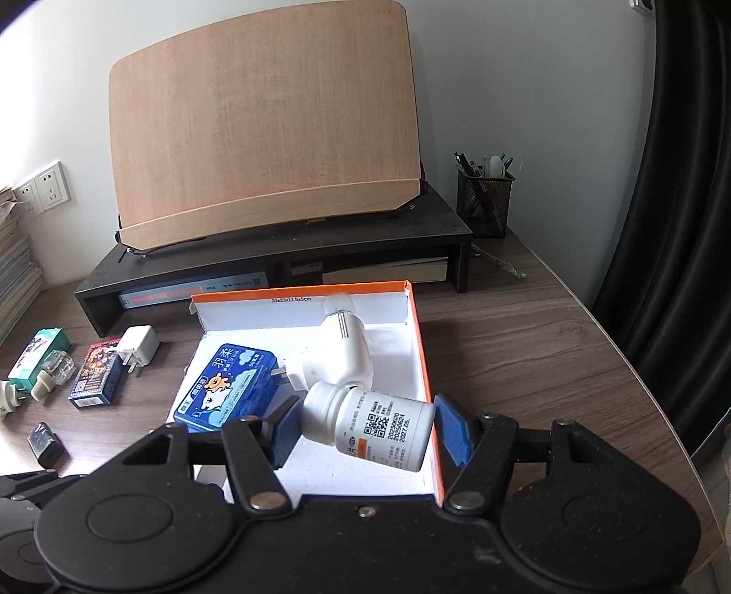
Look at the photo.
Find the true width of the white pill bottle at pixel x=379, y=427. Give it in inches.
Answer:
1.0 inches
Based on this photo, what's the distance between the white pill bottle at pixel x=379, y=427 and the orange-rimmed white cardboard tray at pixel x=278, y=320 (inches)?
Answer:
9.7 inches
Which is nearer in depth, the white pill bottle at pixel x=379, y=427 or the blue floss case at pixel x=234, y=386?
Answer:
the white pill bottle
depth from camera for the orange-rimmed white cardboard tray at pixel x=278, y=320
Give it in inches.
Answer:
13.6 inches
